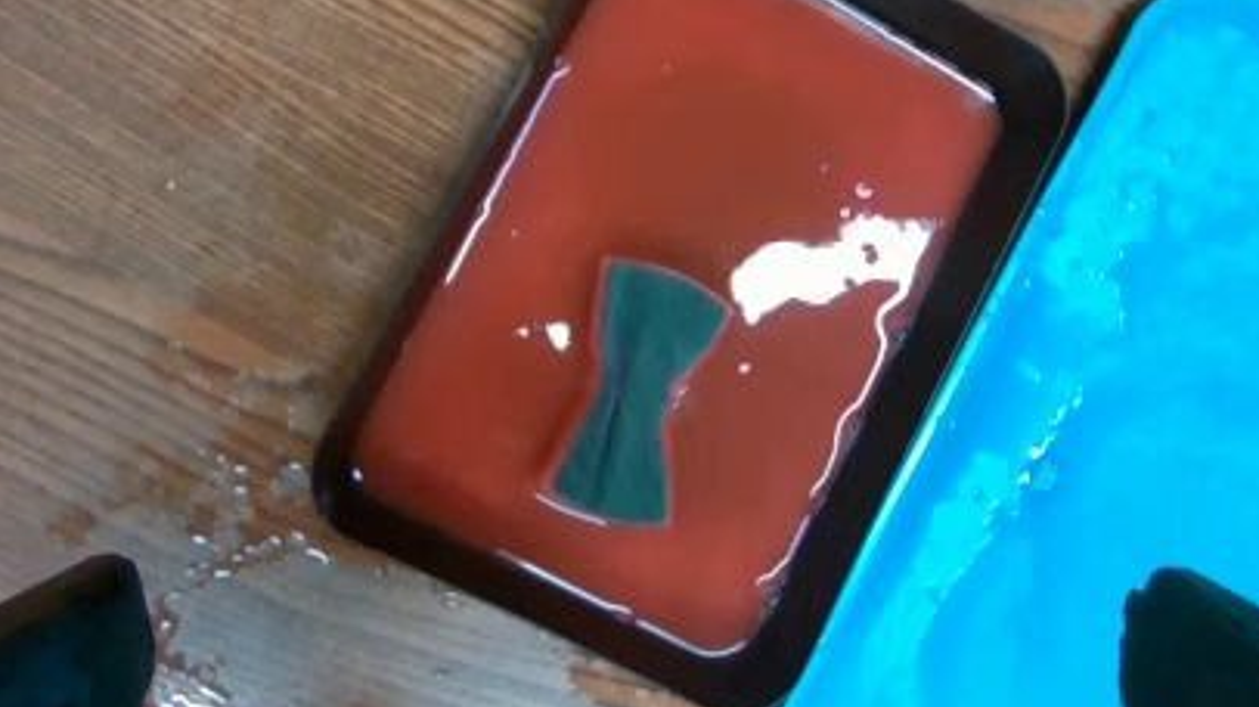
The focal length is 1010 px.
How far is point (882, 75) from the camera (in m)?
0.405
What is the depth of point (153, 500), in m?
0.365
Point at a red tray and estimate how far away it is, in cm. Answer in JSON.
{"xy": [727, 100], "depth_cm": 39.7}
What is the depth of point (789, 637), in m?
0.389
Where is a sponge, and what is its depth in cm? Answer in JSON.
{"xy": [634, 395], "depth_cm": 38.7}
